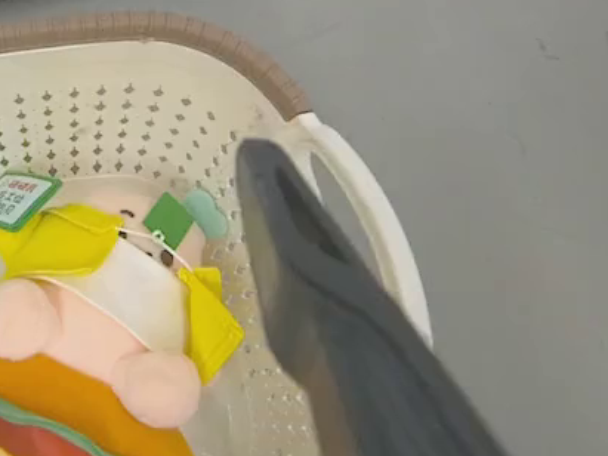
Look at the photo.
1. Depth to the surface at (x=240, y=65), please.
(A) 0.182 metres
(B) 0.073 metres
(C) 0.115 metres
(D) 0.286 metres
(D) 0.286 metres
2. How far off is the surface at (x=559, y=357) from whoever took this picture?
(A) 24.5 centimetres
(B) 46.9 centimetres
(B) 46.9 centimetres
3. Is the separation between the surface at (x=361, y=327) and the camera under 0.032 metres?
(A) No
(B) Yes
(A) No
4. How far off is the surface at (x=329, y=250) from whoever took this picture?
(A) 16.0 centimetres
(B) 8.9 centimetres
(B) 8.9 centimetres
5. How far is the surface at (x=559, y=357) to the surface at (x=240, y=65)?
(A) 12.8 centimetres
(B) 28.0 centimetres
(B) 28.0 centimetres
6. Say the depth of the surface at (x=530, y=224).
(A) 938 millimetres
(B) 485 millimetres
(B) 485 millimetres
